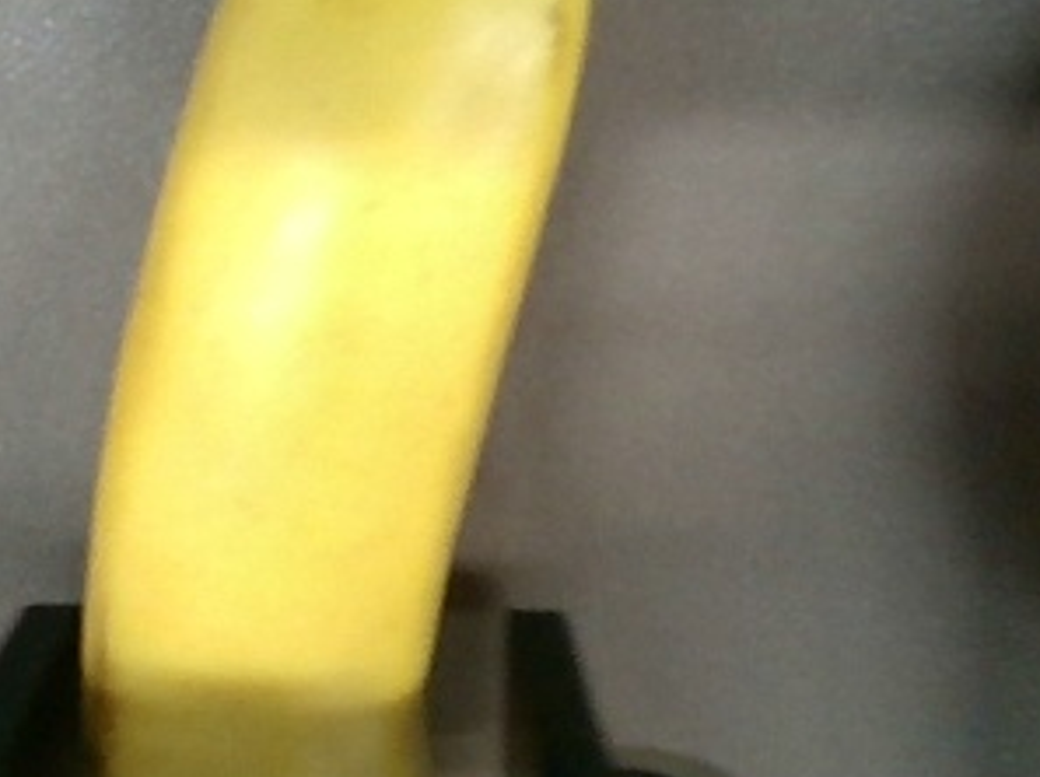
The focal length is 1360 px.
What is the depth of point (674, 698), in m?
0.165
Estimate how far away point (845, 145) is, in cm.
15.0
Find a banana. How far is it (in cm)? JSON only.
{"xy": [390, 57], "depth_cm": 11.7}
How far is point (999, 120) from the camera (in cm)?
14.8
